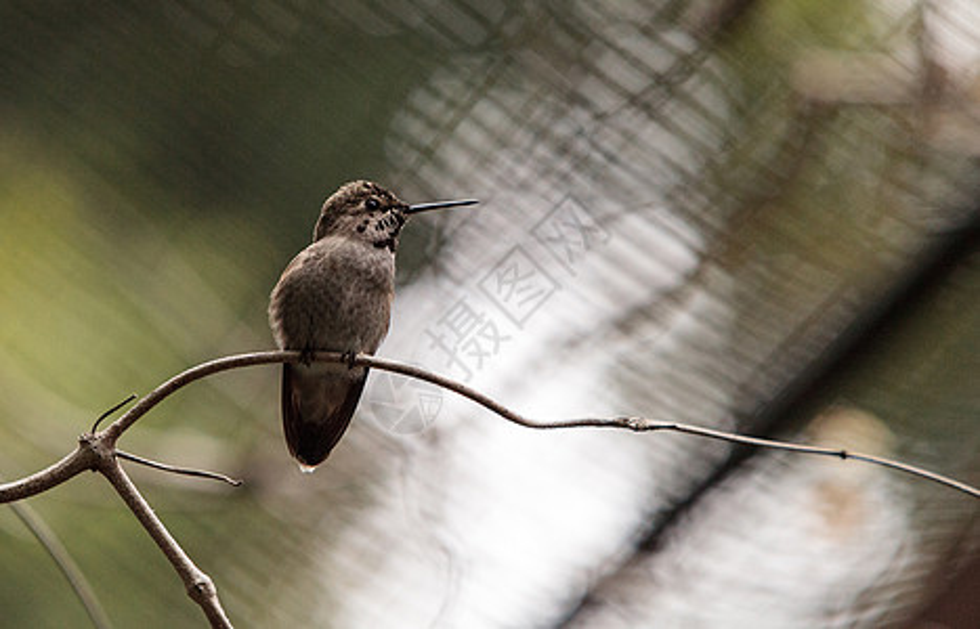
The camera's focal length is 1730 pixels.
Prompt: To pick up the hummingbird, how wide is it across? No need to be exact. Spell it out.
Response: Four centimetres.

